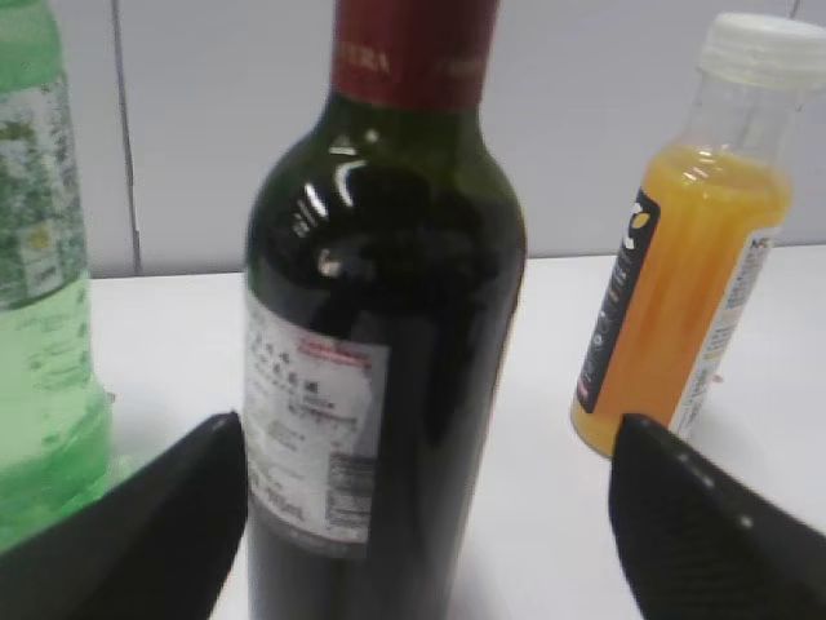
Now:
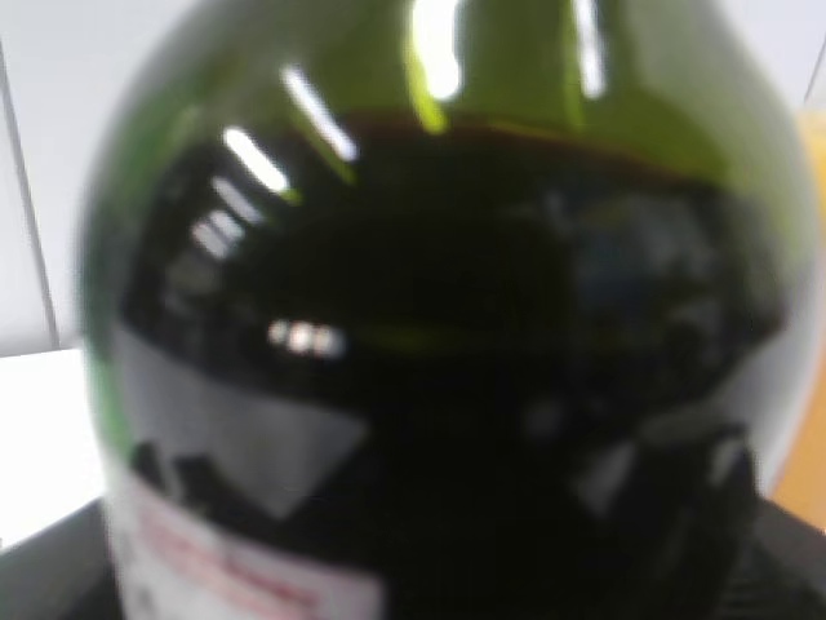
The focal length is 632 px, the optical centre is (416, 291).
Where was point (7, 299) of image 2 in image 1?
[108, 241]
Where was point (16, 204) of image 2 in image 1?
[121, 172]
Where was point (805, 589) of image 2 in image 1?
on the gripper
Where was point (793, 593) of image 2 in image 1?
on the gripper
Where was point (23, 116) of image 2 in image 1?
[132, 109]
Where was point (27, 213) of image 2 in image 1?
[128, 179]
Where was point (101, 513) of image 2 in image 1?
on the gripper
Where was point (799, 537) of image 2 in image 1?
on the gripper
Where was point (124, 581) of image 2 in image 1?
on the gripper
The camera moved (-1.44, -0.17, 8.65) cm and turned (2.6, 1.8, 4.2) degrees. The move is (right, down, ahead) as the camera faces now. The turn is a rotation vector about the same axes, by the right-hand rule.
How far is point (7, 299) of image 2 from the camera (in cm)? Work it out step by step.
In image 1: (108, 241)
Lens distortion: small
Without the rotation = (108, 241) rotated by (-2.6, -1.8, -4.2) degrees = (82, 293)
Shift in x = 82 - 7 = 75 px
Pixels from centre = 82 - 416 = -334 px
Depth = (focal length * move right - pixels from centre * move ahead) / shift = (632 * (-1.44) - (-334) * 8.65) / 75 = (-910.08 - (-2889.1)) / 75 = 1979.02 / 75 = 26.4 cm
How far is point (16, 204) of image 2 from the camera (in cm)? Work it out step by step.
In image 1: (121, 172)
Lens distortion: small
Without the rotation = (121, 172) rotated by (-2.6, -1.8, -4.2) degrees = (92, 223)
Shift in x = 92 - 16 = 76 px
Pixels from centre = 92 - 416 = -324 px
Depth = (focal length * move right - pixels from centre * move ahead) / shift = (632 * (-1.44) - (-324) * 8.65) / 76 = (-910.08 - (-2802.6)) / 76 = 1892.52 / 76 = 24.9 cm
